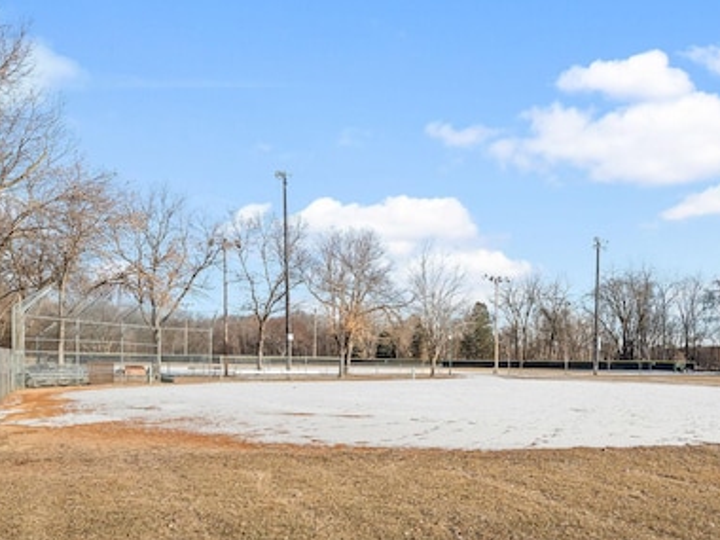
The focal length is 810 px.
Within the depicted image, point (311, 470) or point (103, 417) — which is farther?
point (103, 417)

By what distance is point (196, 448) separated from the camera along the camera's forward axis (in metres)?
12.1

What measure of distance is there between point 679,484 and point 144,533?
5.31m

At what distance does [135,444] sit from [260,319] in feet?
142

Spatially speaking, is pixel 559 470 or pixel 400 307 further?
pixel 400 307

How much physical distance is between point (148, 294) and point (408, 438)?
35913 mm

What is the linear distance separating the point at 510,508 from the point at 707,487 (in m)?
2.43

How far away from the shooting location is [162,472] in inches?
370

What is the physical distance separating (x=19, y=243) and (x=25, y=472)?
96.6ft

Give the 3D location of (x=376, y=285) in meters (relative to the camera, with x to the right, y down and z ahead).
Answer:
(1.22, 1.04, 57.36)

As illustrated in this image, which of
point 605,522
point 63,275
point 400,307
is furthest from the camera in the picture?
point 400,307

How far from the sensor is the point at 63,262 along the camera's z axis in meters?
38.4

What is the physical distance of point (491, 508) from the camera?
709 cm

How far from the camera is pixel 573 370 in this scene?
226 ft

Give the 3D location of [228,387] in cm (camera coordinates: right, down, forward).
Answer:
(-506, 456, 3270)

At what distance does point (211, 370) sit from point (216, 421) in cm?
2802

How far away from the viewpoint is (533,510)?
23.0 ft

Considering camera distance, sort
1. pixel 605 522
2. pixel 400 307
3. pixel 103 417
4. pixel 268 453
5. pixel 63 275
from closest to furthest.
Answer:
pixel 605 522
pixel 268 453
pixel 103 417
pixel 63 275
pixel 400 307

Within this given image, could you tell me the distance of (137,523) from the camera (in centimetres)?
662

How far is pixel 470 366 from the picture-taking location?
7873cm

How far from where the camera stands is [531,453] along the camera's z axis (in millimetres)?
10975

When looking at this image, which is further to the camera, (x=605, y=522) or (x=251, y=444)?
(x=251, y=444)

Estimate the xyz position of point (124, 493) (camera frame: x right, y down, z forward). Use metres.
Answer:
(-2.17, 2.07, 7.94)
